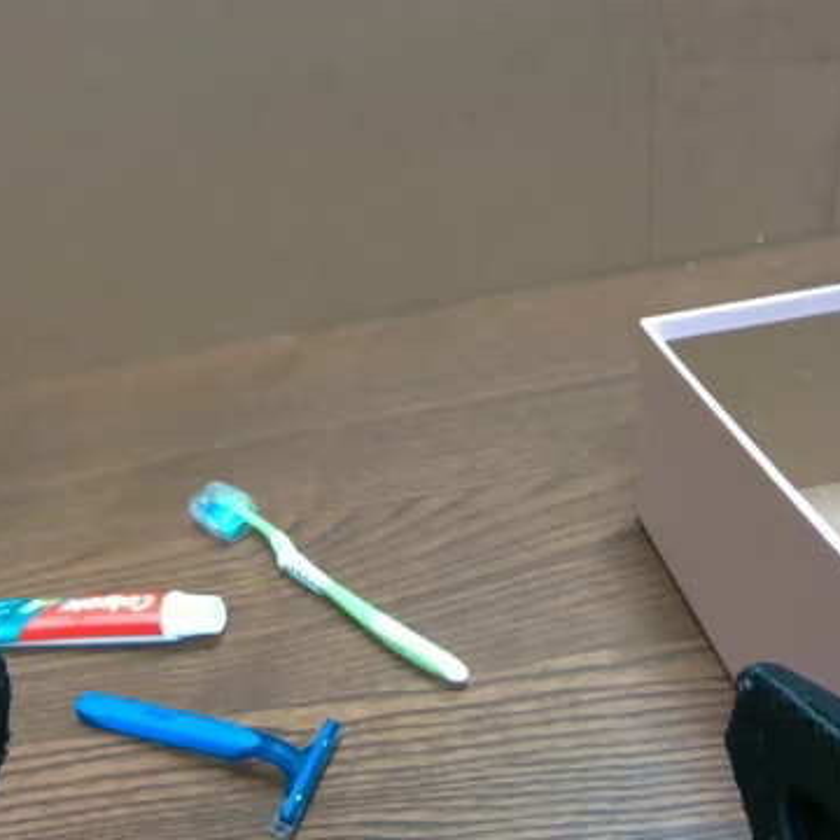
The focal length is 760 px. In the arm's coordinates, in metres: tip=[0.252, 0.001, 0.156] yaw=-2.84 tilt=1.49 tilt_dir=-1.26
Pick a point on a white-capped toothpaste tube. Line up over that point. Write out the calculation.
White-capped toothpaste tube: pixel (127, 617)
Spot straight below the gripper: below the image
Error right in the image ≈ -0.134 m
Error up in the image ≈ 0.183 m
Image right, in the arm's axes = (cos(yaw), sin(yaw)) = (cos(-2.84), sin(-2.84)) = (-0.955, -0.297)
Image up, in the arm's axes = (-sin(yaw), cos(yaw)) = (0.297, -0.955)
Move = error right × image right + error up × image up = -0.134 × (-0.955, -0.297) + 0.183 × (0.297, -0.955) = (0.182, -0.135) m
Goal = tip + move = (0.252, 0.001) + (0.182, -0.135) = (0.434, -0.134) m
Distance to move = √(0.182² + (-0.135)²) = 0.227 m
Lined up already (within 0.02 m)? 0.227 ≥ 0.02, so no
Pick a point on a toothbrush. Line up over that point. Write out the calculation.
Toothbrush: pixel (220, 509)
Spot straight below the gripper: below the image
Error right in the image ≈ -0.105 m
Error up in the image ≈ 0.261 m
Image right, in the arm's axes = (cos(yaw), sin(yaw)) = (cos(-2.84), sin(-2.84)) = (-0.955, -0.297)
Image up, in the arm's axes = (-sin(yaw), cos(yaw)) = (0.297, -0.955)
Move = error right × image right + error up × image up = -0.105 × (-0.955, -0.297) + 0.261 × (0.297, -0.955) = (0.178, -0.218) m
Goal = tip + move = (0.252, 0.001) + (0.178, -0.218) = (0.430, -0.217) m
Distance to move = √(0.178² + (-0.218)²) = 0.281 m
Lined up already (within 0.02 m)? 0.281 ≥ 0.02, so no
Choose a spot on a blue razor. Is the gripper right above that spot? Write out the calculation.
Blue razor: pixel (185, 731)
Spot straight below the gripper: below the image
Error right in the image ≈ -0.094 m
Error up in the image ≈ 0.120 m
Image right, in the arm's axes = (cos(yaw), sin(yaw)) = (cos(-2.84), sin(-2.84)) = (-0.955, -0.297)
Image up, in the arm's axes = (-sin(yaw), cos(yaw)) = (0.297, -0.955)
Move = error right × image right + error up × image up = -0.094 × (-0.955, -0.297) + 0.120 × (0.297, -0.955) = (0.125, -0.087) m
Goal = tip + move = (0.252, 0.001) + (0.125, -0.087) = (0.377, -0.086) m
Distance to move = √(0.125² + (-0.087)²) = 0.152 m
Lined up (within 0.02 m)? 0.152 ≥ 0.02, so no
